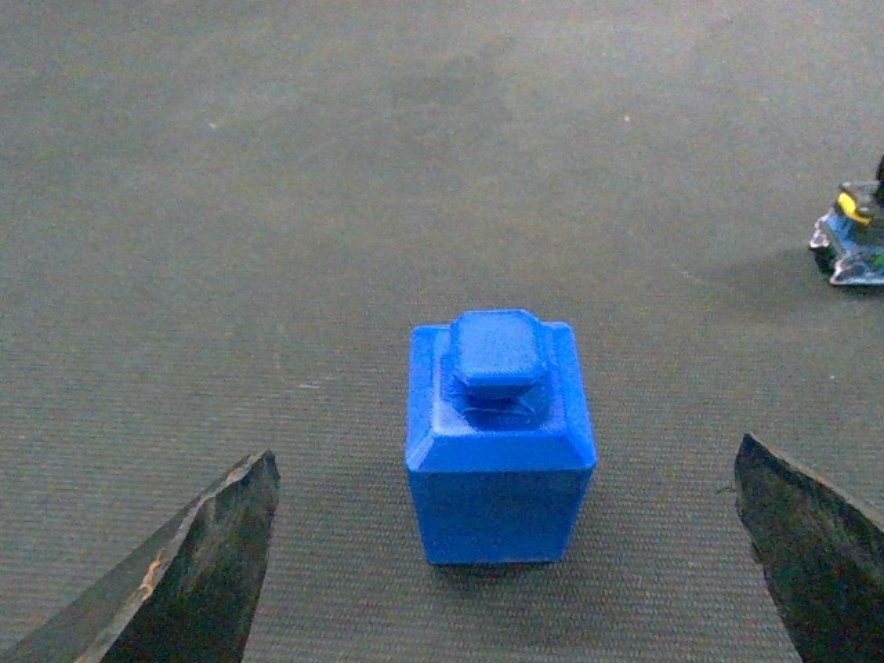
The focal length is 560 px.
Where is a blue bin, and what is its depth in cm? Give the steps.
Location: (499, 441)
Edges: (406, 439), (591, 434)
Apparent span = √((591 − 406)² + (439 − 434)²) = 185 px
True span ≈ 4.4 cm
Distance from the camera = focal length × true span / apparent span = 560 × 4.4 / 185 = 13.3 cm
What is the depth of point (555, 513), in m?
0.150
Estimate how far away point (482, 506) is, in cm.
14.7
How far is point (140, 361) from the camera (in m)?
0.246
